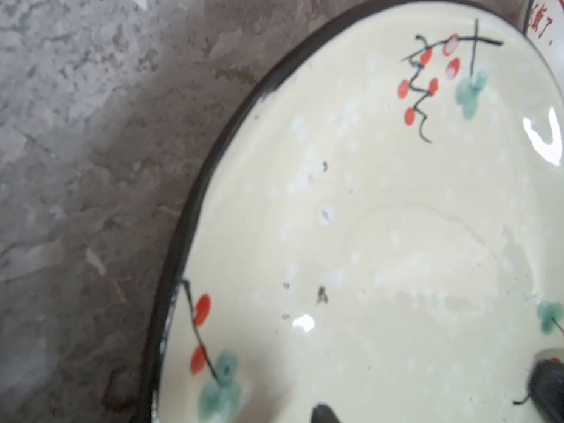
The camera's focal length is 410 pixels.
[INFO] measured depth of the spot at pixel 417,177 (millimeters): 144
[INFO] measured depth of the spot at pixel 130,339 (millimeters): 91
[INFO] measured depth of the spot at pixel 79,166 (millimeters): 81
[INFO] measured depth of the spot at pixel 154,361 (millimeters): 76
[INFO] measured depth of the spot at pixel 132,129 (millimeters): 90
[INFO] measured depth of the spot at pixel 52,372 (millimeters): 79
[INFO] depth to the spot at pixel 471,303 (millimeters): 173
[INFO] d(the spot at pixel 154,361, the spot at pixel 52,372) (millimeters): 22
